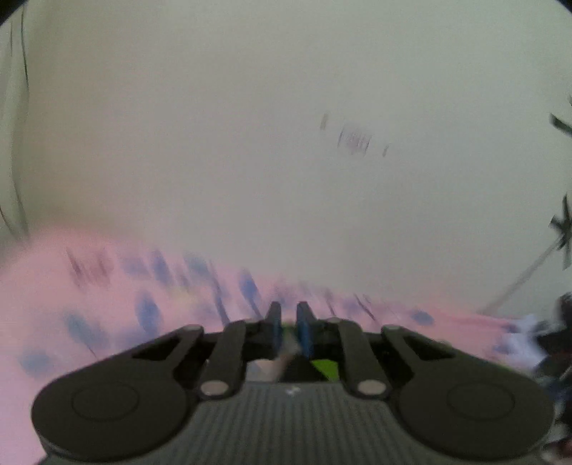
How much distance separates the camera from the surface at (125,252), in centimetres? 31.6 cm.
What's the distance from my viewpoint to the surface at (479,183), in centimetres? 29.0 cm.
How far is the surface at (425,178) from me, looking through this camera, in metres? 0.292 m.
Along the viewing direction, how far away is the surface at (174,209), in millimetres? 315 mm.
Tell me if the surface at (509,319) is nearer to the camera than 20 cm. Nope.
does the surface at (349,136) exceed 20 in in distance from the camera Nope.
